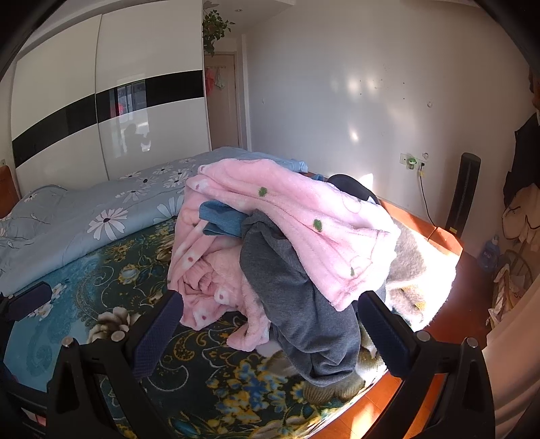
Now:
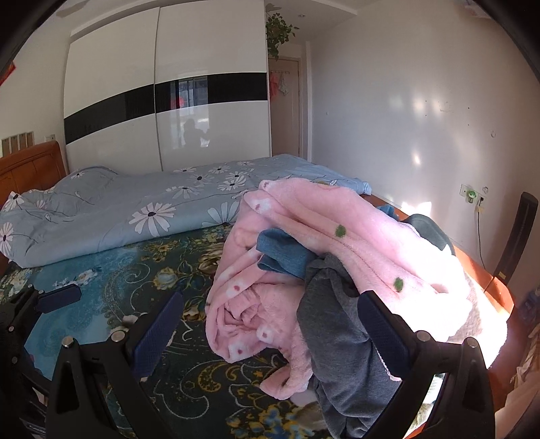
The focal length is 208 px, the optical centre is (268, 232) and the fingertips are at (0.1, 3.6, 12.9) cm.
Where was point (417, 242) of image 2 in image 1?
[335, 194]
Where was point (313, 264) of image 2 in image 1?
[245, 221]
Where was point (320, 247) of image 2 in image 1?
[249, 207]
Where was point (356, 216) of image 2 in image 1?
[276, 179]
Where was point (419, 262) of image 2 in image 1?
[337, 208]
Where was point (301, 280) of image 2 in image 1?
[240, 238]
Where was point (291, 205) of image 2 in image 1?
[223, 180]
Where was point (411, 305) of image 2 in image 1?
[336, 241]
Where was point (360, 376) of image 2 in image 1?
[308, 312]
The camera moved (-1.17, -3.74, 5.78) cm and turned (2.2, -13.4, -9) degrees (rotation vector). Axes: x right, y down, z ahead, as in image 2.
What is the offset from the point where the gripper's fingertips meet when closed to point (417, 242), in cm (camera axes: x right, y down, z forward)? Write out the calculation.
In image 1: (335, 194)
Lens distortion: too large to triangulate
Depth ≈ 19.1 cm
Right of the camera ≈ 16.9 cm
Down from the camera ≈ 1.2 cm
From the fingertips = (right, down, depth) - fingertips = (16.9, 1.2, 19.1) - (0.1, 3.6, 12.9) = (16.8, -2.4, 6.2) cm
If I closed now, would that point be between the fingertips? no
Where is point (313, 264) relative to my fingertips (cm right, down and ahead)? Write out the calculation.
In image 1: (245, 221)
Lens distortion: small
With the camera's turn undone = (245, 221) rotated by (-2.2, 13.4, 9) degrees = (295, 229)
Disparity in y = 229 - 264 = -35 px
Pixels from centre = 229 - 232 = -3 px
Depth = (focal length · move down - pixels from centre · move ahead) / disparity = (208 · (-3.74) - (-3) · 5.78) / (-35) = (-777.92 - (-17.34)) / (-35) = -760.58 / (-35) = 21.7 cm
Right of the camera = (x - centre x) · depth / focal length = (313 - 268) · 21.7 / 208 = 4.7 cm
Down from the camera = (y - centre y) · depth / focal length = (264 - 232) · 21.7 / 208 = 3.3 cm
From the fingertips = (right, down, depth) - fingertips = (4.7, 3.3, 21.7) - (0.1, 3.6, 12.9) = (4.6, -0.3, 8.8) cm
If I closed now, would that point be between the fingertips? no
